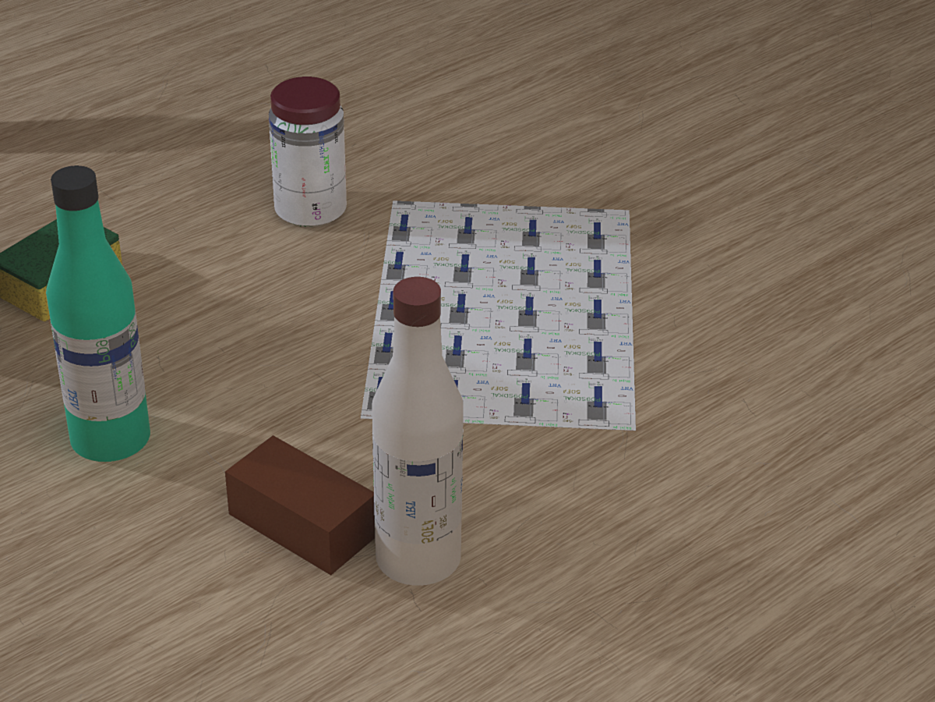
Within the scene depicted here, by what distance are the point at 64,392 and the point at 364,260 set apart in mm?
325

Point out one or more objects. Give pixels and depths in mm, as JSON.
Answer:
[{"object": "block", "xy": [301, 504], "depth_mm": 1270}, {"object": "bottle", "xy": [94, 327], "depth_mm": 1286}]

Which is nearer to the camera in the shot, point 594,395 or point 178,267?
point 594,395

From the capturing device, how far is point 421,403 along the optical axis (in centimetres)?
117.6

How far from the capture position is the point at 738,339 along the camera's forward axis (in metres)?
1.49

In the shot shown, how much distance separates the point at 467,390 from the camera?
1.43 metres

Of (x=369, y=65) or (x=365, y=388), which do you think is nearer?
(x=365, y=388)

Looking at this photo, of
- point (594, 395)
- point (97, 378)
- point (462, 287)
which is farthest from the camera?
point (462, 287)

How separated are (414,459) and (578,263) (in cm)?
41.8

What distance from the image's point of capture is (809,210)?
64.36 inches

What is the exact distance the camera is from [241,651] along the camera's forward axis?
1.22 m

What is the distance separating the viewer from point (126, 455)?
4.479 feet

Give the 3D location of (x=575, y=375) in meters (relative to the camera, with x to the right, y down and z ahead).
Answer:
(0.085, 0.019, 1.449)

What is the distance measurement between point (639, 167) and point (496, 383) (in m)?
0.34

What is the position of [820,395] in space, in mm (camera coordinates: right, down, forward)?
(275, 35, 1434)

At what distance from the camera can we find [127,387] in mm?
1331

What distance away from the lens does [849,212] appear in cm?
163.3

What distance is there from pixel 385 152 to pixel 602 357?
1.152 ft
